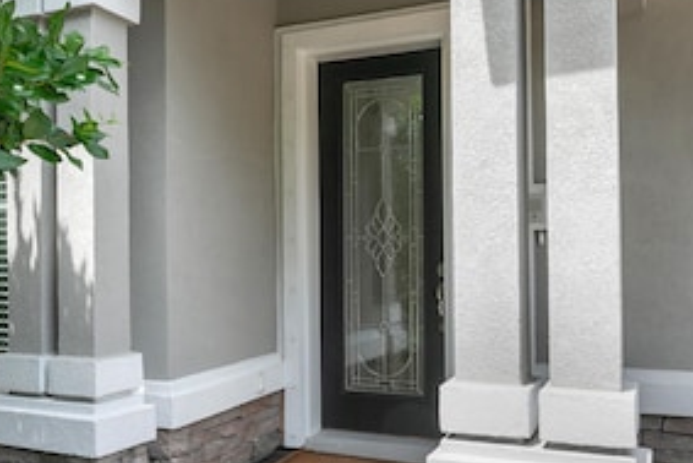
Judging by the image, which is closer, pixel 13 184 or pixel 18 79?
pixel 18 79

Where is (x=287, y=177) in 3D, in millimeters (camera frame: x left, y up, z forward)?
(394, 348, 4742)

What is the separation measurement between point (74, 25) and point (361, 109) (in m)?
1.99

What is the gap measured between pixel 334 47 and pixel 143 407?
8.46 ft

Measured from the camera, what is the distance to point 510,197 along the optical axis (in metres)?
2.57

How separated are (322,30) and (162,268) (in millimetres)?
1958

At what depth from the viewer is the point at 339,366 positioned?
4744mm

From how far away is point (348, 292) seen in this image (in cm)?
476

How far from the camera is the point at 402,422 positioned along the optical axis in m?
4.61

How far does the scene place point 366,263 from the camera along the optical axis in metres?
4.74

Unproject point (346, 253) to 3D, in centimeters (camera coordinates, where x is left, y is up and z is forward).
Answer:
(1, -15, 478)

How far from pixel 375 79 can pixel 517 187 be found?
2348mm

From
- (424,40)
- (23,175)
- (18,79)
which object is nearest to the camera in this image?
(18,79)

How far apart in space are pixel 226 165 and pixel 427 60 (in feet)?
4.71

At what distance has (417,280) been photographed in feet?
15.1

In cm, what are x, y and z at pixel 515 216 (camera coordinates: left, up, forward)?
(-59, 5, 257)

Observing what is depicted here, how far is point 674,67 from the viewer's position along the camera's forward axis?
3.94 m

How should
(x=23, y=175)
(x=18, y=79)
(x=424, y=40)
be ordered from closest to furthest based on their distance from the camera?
1. (x=18, y=79)
2. (x=23, y=175)
3. (x=424, y=40)

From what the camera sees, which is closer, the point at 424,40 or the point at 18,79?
the point at 18,79

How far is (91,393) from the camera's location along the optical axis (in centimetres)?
318

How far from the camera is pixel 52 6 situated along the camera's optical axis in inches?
131

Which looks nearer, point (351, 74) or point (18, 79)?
point (18, 79)

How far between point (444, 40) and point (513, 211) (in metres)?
2.23
